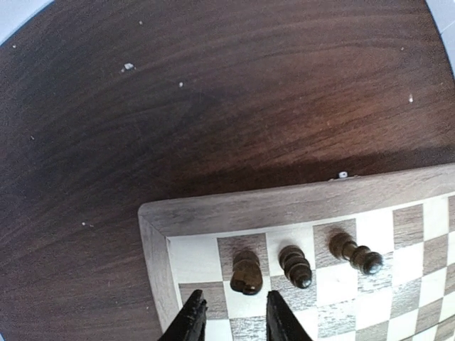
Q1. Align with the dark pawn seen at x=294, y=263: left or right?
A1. right

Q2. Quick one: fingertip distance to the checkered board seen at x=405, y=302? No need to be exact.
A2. 15 cm

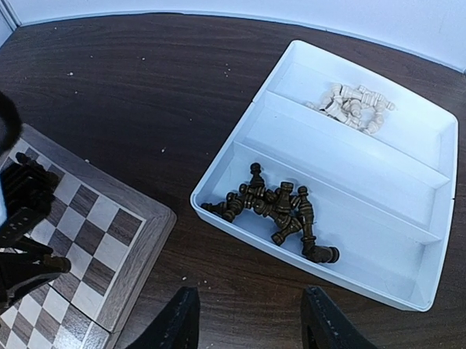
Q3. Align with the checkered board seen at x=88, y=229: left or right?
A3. left

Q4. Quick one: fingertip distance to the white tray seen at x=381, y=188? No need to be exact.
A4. 25 cm

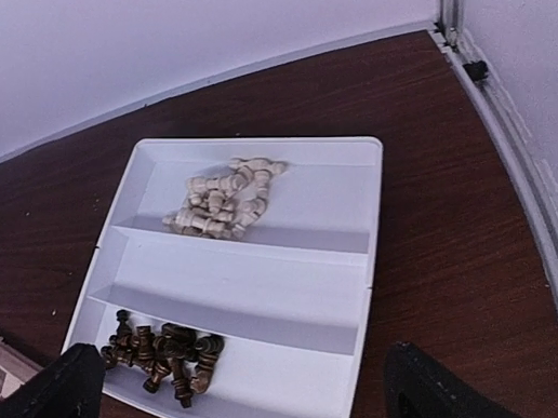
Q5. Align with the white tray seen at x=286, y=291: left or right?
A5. right

